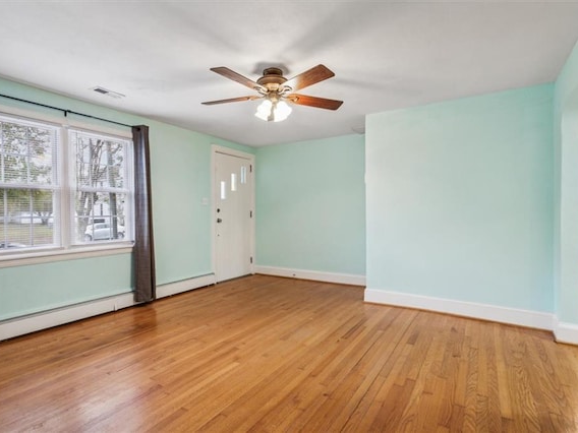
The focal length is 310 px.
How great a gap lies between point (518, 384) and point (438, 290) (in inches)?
61.8

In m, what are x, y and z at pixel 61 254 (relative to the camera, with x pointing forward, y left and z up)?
(3.28, 2.46, -0.41)

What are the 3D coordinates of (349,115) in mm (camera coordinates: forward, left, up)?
(4105, -789, 1329)

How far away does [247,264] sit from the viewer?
5982 mm

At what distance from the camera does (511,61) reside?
8.84 feet

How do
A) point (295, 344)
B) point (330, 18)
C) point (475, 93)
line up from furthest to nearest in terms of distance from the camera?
1. point (475, 93)
2. point (295, 344)
3. point (330, 18)

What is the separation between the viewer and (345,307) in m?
3.93

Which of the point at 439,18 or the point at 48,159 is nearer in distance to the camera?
the point at 439,18

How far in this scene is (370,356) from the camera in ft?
8.58

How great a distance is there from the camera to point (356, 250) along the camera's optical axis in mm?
5087

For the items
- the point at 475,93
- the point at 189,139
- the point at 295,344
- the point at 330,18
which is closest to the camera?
the point at 330,18

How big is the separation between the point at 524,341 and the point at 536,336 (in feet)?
0.68

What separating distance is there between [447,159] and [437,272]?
1341 millimetres

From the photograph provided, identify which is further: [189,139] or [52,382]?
[189,139]

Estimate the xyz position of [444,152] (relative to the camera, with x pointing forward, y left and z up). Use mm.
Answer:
(3683, -1805, 742)

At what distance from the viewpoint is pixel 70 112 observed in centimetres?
336

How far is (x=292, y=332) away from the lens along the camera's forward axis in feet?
10.2

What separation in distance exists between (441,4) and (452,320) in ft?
9.91

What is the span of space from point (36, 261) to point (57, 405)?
1.78 m

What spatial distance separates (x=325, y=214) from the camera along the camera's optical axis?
5.38 meters

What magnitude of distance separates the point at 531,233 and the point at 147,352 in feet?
12.8

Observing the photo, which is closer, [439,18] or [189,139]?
[439,18]

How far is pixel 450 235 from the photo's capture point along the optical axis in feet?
12.0
